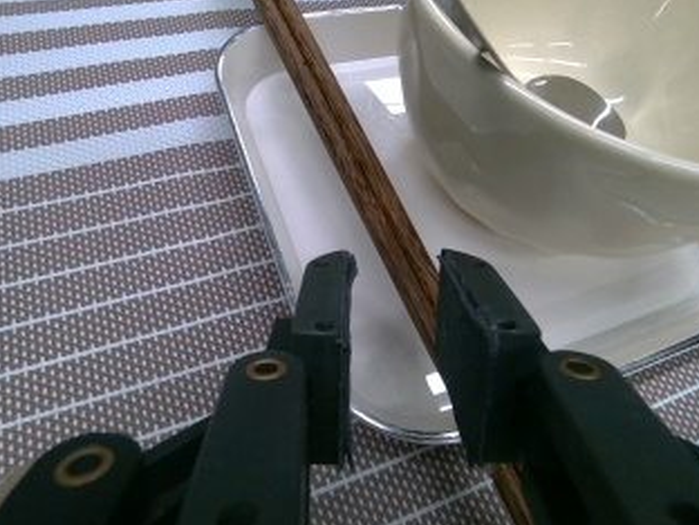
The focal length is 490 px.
what is distance of the spot at x=545, y=68 to the camera
In centimeters, please.
Answer: 17.6
Quick one: depth of the spot at x=269, y=416 in centimeters?
Answer: 6.3
Depth of the spot at x=247, y=84 from the viewer in centimeters?
Answer: 17.3
How far does the spot at x=119, y=330 lie from the point of view of this shot in centimeters?
Answer: 12.8
depth check: the spot at x=267, y=366 vs the spot at x=207, y=102, which is farther
Answer: spot at x=207, y=102
